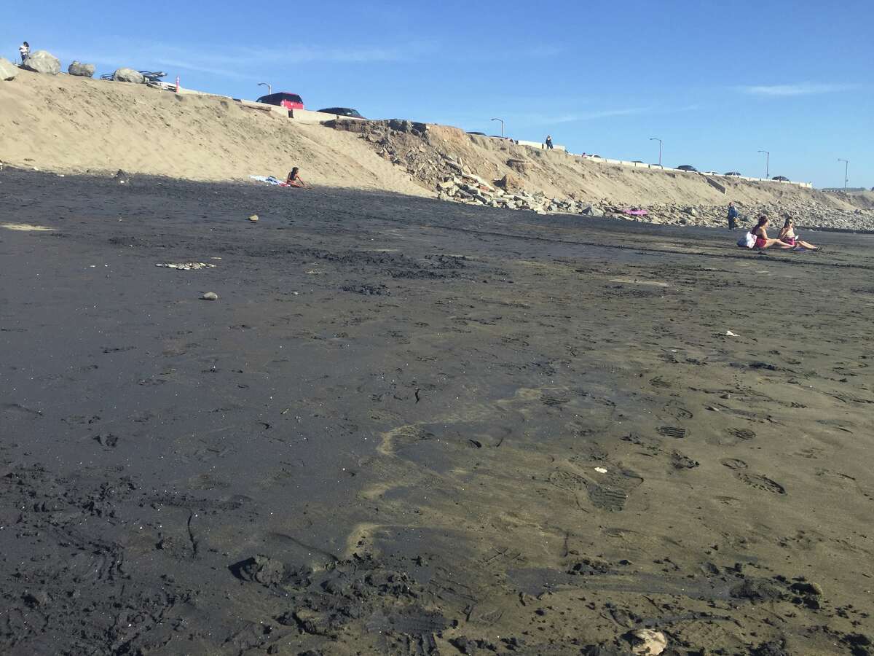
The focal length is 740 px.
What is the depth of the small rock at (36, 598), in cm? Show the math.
Endpoints: (23, 599), (50, 597)
Real size ≈ 10.0 cm
Size in pixels = √((50 − 23)² + (599 − 597)²) = 27 px
Depth = focal length × real size ÷ size in pixels = 740 × 10.0 ÷ 27 = 274.1 cm
